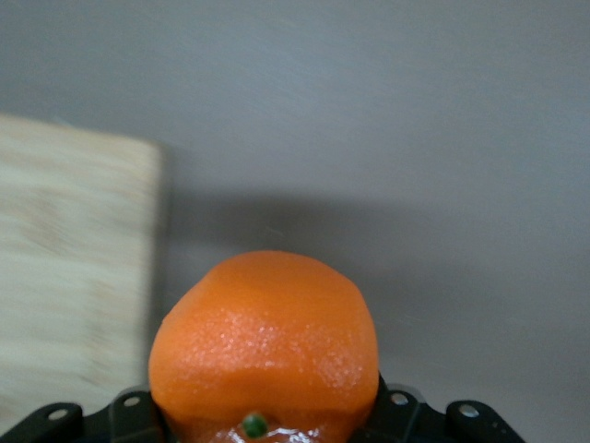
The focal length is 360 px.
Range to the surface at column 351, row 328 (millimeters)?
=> 107 mm
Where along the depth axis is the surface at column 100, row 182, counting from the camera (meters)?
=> 0.195 m
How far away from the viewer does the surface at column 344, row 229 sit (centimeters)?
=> 22.1 cm
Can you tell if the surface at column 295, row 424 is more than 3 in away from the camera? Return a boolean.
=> true
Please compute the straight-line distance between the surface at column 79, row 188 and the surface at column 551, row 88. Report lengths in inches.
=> 11.0 in
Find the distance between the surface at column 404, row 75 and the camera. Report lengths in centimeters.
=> 20.5 cm
